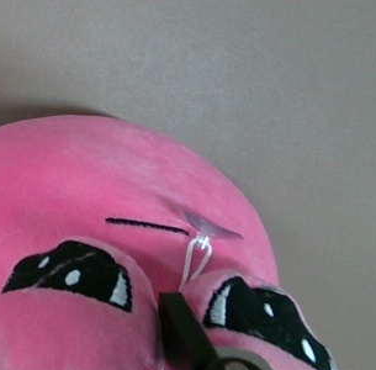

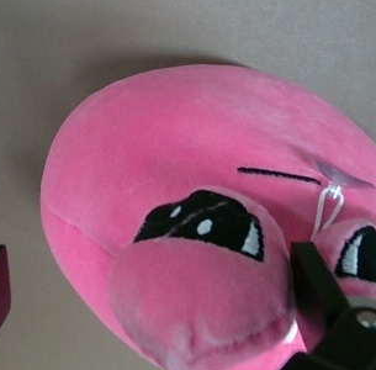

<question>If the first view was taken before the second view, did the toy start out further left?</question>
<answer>Yes</answer>
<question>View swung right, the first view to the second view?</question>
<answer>No</answer>
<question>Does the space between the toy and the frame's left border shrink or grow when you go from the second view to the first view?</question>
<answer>Shrink</answer>
